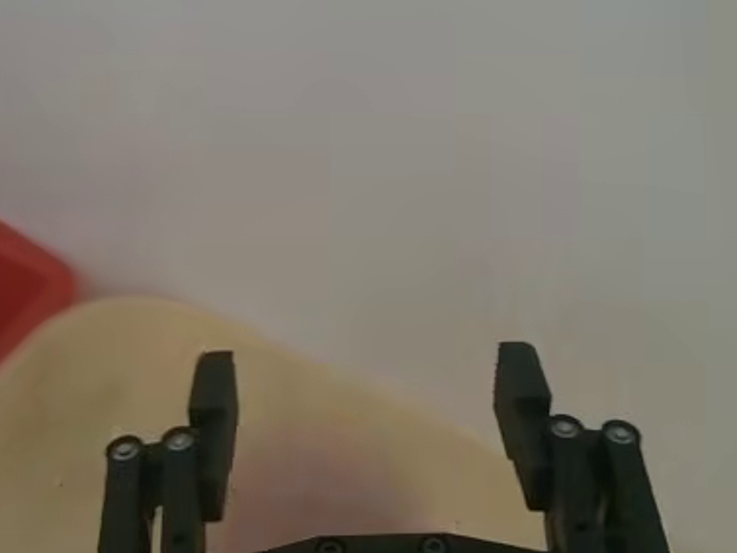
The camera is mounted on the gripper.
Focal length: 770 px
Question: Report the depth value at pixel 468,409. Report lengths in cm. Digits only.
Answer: 31.0

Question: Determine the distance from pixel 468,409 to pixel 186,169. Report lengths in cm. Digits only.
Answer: 14.4

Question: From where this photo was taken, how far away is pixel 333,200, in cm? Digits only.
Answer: 27.8

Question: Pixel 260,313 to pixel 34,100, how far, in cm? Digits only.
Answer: 12.2

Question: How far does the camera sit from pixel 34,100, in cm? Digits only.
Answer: 28.8

